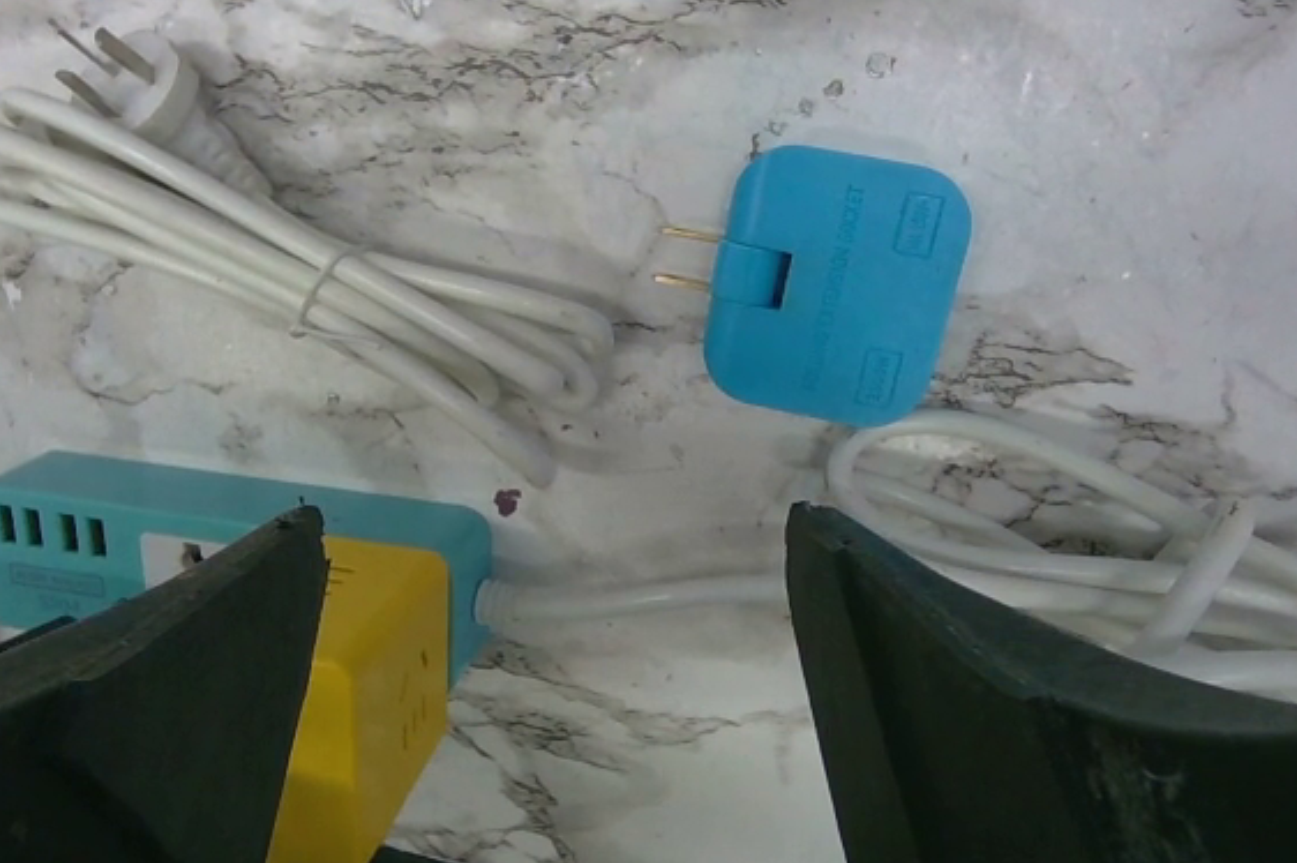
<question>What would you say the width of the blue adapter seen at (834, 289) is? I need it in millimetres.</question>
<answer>58 millimeters</answer>
